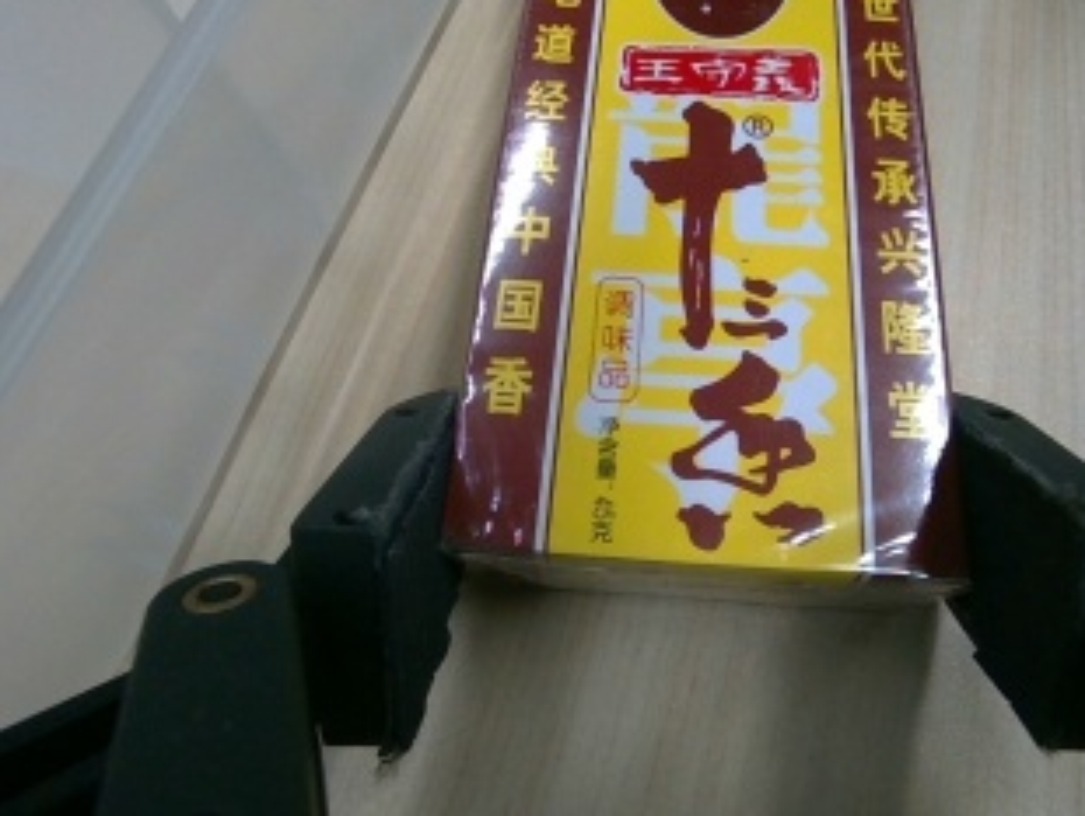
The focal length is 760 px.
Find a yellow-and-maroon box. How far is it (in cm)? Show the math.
Pixel: (701, 422)
Endpoints: (481, 288), (936, 288)
Apparent size = 936 - 481 = 455 px
True size ≈ 5.1 cm
Depth = focal length · true size / apparent size = 760 · 5.1 / 455 = 8.5 cm
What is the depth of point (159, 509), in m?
0.096
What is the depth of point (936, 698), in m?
0.100
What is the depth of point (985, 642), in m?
0.076
